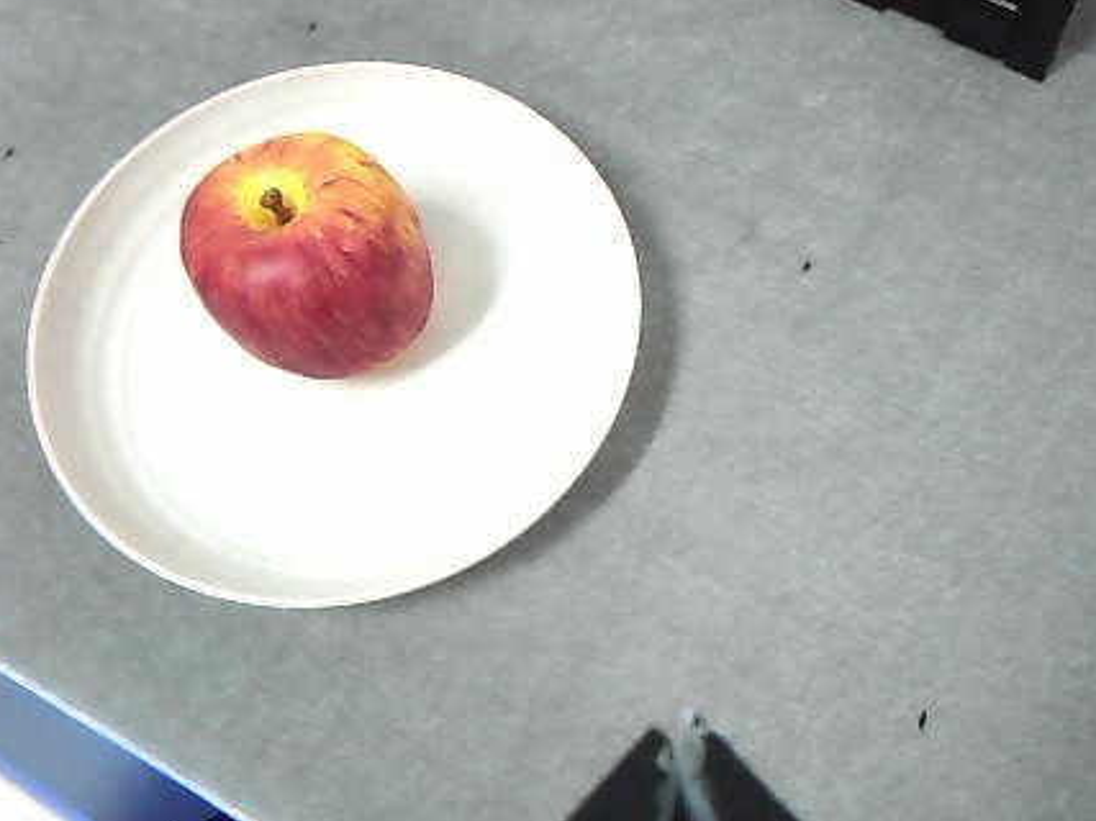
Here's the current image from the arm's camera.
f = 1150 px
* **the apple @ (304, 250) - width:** 7.0 centimetres
